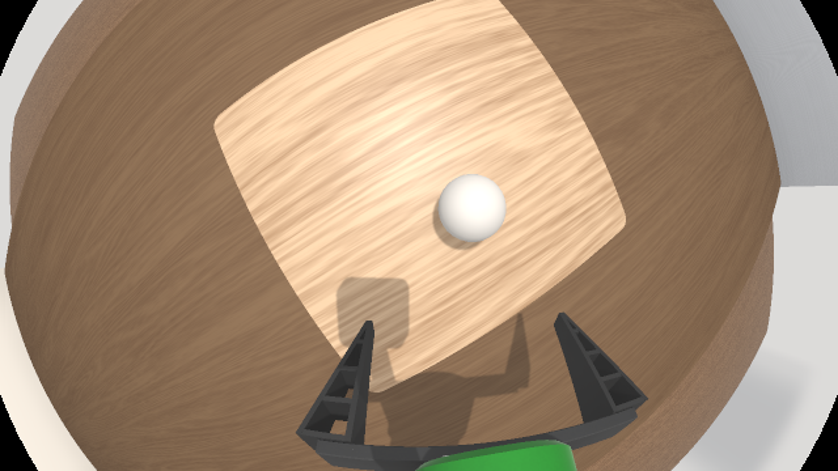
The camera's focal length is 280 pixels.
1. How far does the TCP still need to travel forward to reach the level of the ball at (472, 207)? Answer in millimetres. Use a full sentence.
Along the gripper's pointing direction, the ball at (472, 207) lies ahead of the fingertips by 34 millimetres.
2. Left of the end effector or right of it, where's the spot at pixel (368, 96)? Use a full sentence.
In the photo, the spot at pixel (368, 96) is found to the left of the gripper.
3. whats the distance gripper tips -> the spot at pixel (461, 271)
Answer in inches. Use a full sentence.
The separation between the fingertips and the spot at pixel (461, 271) measures 2.0 inches.
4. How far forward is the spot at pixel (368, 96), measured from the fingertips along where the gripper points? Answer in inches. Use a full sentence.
The approach depth from the fingertips to the spot at pixel (368, 96) is about 3.9 inches.
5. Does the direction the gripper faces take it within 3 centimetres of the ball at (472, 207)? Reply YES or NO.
NO
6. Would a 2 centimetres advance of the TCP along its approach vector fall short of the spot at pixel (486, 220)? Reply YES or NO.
YES
